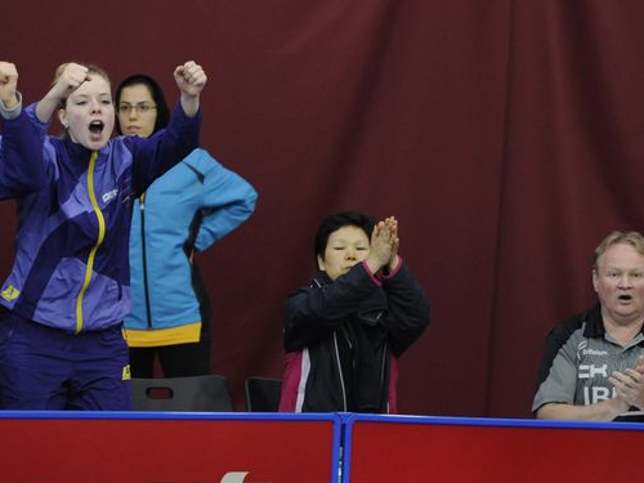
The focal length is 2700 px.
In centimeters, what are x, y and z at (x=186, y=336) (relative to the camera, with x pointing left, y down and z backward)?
(54, 38, -1067)

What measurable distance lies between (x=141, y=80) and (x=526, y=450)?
438cm

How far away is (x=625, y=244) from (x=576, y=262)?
3312 mm

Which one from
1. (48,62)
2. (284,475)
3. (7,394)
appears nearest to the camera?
(284,475)

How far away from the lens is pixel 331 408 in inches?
354

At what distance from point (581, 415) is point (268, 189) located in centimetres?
410

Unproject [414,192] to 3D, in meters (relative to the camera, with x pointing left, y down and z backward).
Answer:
(-0.43, -0.23, -12.54)

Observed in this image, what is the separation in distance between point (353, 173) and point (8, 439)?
634cm

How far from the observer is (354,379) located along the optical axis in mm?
9106

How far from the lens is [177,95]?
12.4 m

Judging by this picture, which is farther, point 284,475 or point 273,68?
point 273,68

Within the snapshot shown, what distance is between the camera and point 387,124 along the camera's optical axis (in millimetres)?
12544

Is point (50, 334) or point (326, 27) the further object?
point (326, 27)

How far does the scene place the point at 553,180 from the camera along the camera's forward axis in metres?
12.5

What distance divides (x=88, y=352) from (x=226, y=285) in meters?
4.00

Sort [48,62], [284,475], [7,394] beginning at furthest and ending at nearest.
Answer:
[48,62], [7,394], [284,475]

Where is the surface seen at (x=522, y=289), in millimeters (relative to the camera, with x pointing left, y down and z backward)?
(-919, 219, -12400)

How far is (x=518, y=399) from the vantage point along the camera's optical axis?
1253 centimetres

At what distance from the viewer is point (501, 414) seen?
12.5m

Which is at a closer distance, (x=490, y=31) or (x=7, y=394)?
(x=7, y=394)

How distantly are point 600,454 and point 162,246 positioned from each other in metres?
4.22

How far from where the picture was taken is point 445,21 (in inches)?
492

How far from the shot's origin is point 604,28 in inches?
490
